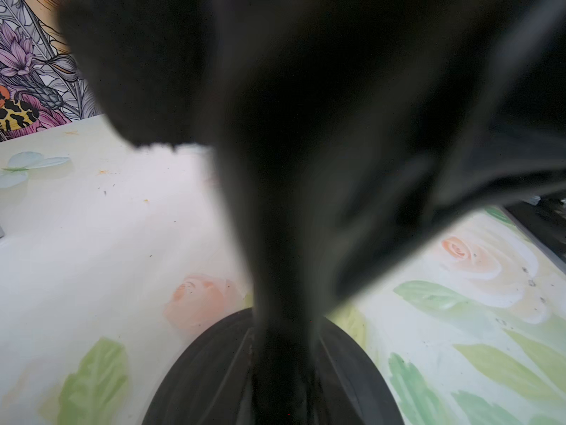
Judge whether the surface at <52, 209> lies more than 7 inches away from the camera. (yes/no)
Yes

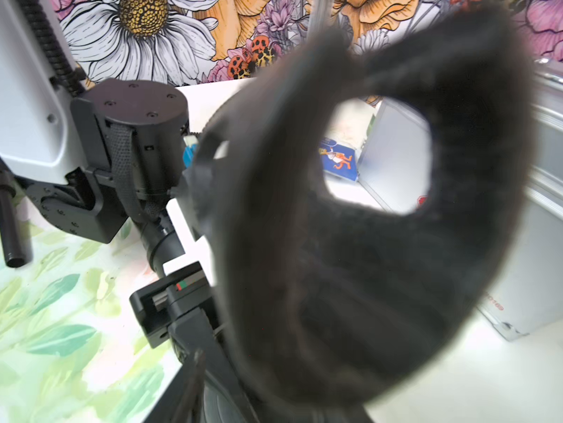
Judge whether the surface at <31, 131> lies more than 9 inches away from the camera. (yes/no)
No

